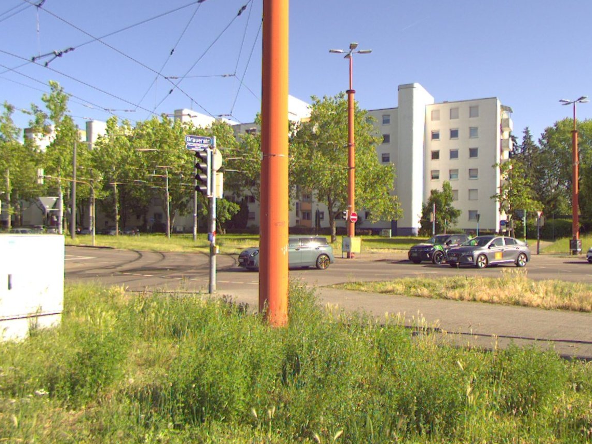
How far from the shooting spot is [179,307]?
764 centimetres

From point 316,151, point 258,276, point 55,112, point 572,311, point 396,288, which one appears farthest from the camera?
point 316,151

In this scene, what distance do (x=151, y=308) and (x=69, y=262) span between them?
1888 cm

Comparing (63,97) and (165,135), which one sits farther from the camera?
(165,135)

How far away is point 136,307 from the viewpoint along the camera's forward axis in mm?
8175

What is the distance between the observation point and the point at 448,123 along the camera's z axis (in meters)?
72.0

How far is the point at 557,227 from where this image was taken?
65.5m

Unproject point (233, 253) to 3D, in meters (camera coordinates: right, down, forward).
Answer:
(-3.86, 1.88, 31.97)

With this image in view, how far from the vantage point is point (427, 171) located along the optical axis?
73348mm

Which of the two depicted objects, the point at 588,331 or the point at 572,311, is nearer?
the point at 588,331

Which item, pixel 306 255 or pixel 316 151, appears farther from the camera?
pixel 316 151

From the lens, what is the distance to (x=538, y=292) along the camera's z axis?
11182 millimetres

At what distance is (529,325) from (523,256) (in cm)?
1802

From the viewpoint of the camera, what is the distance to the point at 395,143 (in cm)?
7148

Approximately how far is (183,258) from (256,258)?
20451 millimetres

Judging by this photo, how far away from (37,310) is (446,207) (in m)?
56.1

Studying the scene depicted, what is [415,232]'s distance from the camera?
6531 cm

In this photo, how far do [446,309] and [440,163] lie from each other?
65902mm

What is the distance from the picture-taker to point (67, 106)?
47.1 m

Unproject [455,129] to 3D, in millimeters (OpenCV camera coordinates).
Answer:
(22406, -12473, 71479)

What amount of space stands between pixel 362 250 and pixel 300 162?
1924cm

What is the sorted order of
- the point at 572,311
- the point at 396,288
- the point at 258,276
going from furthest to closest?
the point at 396,288 > the point at 572,311 > the point at 258,276

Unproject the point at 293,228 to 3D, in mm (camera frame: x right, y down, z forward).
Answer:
(-280, 936, 78154)
